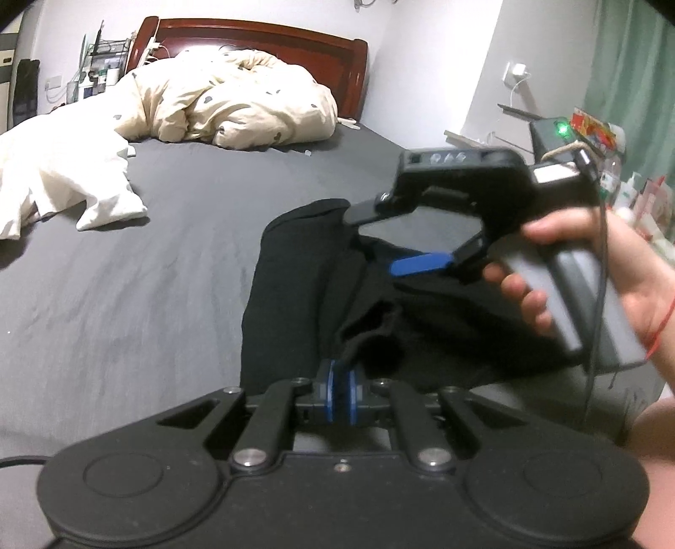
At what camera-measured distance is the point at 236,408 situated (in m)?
0.084

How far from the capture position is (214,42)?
1.304m

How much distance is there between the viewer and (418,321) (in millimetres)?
264

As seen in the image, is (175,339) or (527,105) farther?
(527,105)

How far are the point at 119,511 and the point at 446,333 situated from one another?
26.3 centimetres

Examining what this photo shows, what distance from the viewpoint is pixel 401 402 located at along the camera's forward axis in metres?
0.089

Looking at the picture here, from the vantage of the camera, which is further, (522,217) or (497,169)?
(522,217)

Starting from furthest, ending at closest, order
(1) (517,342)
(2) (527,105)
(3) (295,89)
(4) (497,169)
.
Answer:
(2) (527,105) > (3) (295,89) > (1) (517,342) > (4) (497,169)

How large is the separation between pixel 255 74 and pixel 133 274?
44.09 inches

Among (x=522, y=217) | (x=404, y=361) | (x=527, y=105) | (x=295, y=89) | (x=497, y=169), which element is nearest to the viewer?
(x=497, y=169)

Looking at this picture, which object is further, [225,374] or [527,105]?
[527,105]

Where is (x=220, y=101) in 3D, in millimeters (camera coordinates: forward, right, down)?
(599, -289, -444)

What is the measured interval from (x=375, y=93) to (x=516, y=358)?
1923 mm

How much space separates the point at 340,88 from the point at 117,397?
6.699ft

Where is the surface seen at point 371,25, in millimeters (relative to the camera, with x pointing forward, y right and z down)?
(1528, 185, -1767)

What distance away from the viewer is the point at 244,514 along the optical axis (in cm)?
4.3

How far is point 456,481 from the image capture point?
0.051m

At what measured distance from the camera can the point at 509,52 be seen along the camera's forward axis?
80.0 cm

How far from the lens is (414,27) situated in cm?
122.1

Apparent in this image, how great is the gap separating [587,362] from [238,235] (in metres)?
0.335

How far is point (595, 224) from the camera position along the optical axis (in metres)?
0.141

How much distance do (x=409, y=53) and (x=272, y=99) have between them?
45.27 inches

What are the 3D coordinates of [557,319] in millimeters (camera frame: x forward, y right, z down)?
(155, 127, 17)
